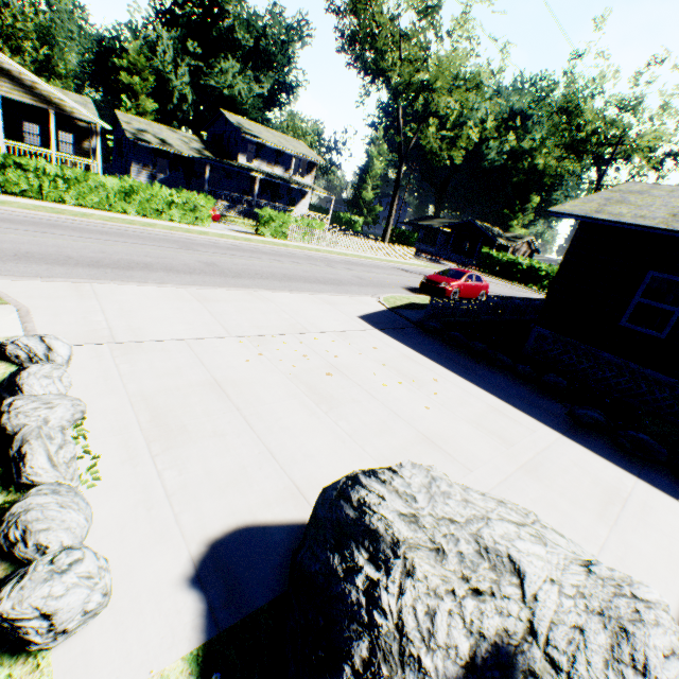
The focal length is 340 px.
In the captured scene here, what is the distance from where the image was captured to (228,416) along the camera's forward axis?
4.81 m

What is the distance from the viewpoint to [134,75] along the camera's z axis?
1617 inches

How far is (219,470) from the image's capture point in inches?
153

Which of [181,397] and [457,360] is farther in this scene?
[457,360]

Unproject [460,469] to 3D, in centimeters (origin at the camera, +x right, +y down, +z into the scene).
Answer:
(178, 191, 498)

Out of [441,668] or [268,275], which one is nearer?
[441,668]

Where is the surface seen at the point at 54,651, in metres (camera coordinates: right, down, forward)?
(-1.84, 2.01, 2.19)

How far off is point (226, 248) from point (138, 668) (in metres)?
16.6

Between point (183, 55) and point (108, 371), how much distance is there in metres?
61.1

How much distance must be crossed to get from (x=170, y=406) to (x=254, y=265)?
10.8 metres

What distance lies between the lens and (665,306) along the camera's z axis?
905 cm

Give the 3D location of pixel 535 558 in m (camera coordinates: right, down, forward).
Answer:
(1.28, 1.44, 2.23)

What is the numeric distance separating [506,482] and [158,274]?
10.2 metres

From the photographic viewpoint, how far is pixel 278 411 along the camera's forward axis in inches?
206

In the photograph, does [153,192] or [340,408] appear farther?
[153,192]

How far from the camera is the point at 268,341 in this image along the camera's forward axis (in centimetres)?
760

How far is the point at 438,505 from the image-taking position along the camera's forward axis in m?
2.55

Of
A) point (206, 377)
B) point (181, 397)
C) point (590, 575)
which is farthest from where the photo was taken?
point (206, 377)

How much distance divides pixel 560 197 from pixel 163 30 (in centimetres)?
7775

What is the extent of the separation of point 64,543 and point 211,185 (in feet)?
133

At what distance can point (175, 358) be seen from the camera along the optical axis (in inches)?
234

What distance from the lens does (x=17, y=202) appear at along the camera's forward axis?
47.6ft

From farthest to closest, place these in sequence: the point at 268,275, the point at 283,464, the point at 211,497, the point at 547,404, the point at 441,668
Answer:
the point at 268,275 > the point at 547,404 > the point at 283,464 > the point at 211,497 > the point at 441,668
